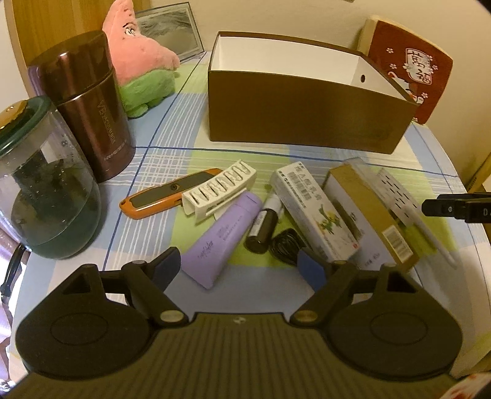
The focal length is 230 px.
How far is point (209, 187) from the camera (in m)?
0.242
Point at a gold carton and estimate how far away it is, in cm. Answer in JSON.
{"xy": [371, 215], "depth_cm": 21.0}
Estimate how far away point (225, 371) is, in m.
0.040
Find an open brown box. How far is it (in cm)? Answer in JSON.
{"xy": [307, 114], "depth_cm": 30.5}
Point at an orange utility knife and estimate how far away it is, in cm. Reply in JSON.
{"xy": [166, 193], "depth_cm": 26.2}
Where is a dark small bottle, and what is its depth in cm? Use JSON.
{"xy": [264, 230], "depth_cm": 23.5}
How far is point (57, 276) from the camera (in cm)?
19.7
